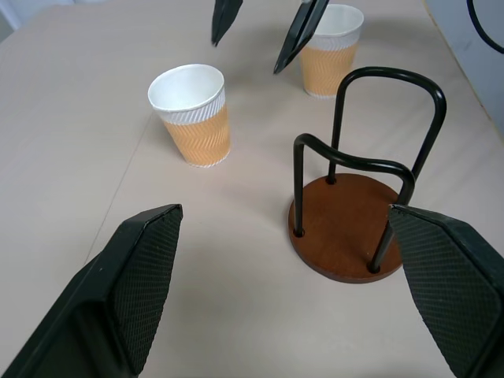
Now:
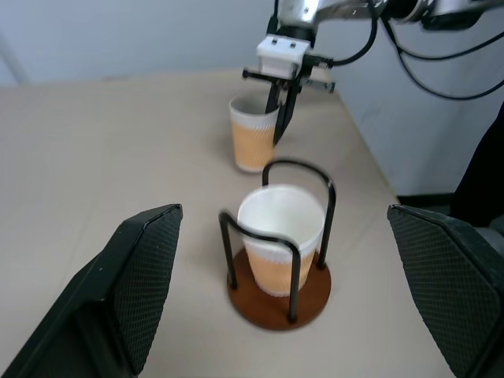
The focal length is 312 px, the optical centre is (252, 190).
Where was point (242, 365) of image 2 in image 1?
[312, 311]
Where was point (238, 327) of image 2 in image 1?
[307, 271]
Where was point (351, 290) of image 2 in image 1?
hidden
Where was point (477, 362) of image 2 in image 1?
on the gripper
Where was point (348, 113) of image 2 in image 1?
[444, 32]
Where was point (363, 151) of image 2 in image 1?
[464, 78]
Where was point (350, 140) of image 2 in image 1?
[446, 65]
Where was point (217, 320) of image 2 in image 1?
[284, 262]
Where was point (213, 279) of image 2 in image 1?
[279, 218]
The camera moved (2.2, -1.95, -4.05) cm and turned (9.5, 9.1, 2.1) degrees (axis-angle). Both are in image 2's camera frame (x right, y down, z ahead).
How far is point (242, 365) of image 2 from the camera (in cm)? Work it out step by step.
In image 1: (312, 311)
Lens distortion: small
Without the rotation = (312, 311) rotated by (-9.5, -9.1, -2.1) degrees = (270, 371)
Disparity in x = 270 - 242 = 28 px
Pixels from centre = 270 - 252 = 18 px
Depth = (focal length · move right - pixels from centre · move ahead) / disparity = (312 · 2.2 - 18 · (-4.05)) / 28 = (686.4 - (-72.9)) / 28 = 759.3 / 28 = 27.1 cm
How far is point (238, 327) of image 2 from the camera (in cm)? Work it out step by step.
In image 1: (307, 271)
Lens distortion: small
Without the rotation = (307, 271) rotated by (-9.5, -9.1, -2.1) degrees = (263, 326)
Disparity in x = 263 - 238 = 25 px
Pixels from centre = 263 - 252 = 11 px
Depth = (focal length · move right - pixels from centre · move ahead) / disparity = (312 · 2.2 - 11 · (-4.05)) / 25 = (686.4 - (-44.55)) / 25 = 730.95 / 25 = 29.2 cm
